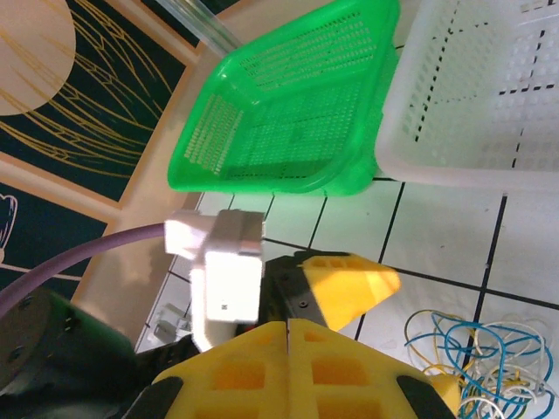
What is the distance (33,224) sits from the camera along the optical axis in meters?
0.555

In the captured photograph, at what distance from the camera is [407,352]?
30.8 cm

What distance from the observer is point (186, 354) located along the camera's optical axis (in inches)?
7.78

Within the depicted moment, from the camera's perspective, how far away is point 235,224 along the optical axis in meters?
0.157

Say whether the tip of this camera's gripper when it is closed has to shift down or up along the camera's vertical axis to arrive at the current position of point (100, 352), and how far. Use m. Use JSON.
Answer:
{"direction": "down", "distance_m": 0.031}

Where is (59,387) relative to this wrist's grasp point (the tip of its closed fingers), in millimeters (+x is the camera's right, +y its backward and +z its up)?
(-94, -49, -38)

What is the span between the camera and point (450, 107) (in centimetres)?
32.1

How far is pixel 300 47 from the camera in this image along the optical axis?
50.9 cm

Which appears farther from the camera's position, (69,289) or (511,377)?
(69,289)

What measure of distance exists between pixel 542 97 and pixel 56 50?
2.190 feet

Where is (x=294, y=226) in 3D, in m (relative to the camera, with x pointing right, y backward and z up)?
(0.021, -0.464, -0.018)

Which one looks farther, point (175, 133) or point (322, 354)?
point (175, 133)

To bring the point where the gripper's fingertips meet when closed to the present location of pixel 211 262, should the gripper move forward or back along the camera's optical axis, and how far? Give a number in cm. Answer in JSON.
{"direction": "forward", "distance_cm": 4.5}

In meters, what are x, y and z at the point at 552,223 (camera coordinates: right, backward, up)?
(0.219, -0.273, -0.008)

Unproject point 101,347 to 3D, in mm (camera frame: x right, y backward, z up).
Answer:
(-85, -163, -64)

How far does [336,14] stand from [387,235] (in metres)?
0.289

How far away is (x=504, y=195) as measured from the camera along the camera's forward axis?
0.304 meters

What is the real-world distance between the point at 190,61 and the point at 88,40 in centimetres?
19.1

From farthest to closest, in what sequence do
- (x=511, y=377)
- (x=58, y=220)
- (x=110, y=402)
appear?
(x=58, y=220)
(x=511, y=377)
(x=110, y=402)

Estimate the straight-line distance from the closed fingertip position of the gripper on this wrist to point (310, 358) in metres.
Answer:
0.024

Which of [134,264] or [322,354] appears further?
[134,264]

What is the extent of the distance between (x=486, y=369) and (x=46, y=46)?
28.10 inches

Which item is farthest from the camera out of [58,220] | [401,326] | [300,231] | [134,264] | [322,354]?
[134,264]

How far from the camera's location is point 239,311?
0.151 metres

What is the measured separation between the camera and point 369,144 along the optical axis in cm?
35.6

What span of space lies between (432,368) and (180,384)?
287mm

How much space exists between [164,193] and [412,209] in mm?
504
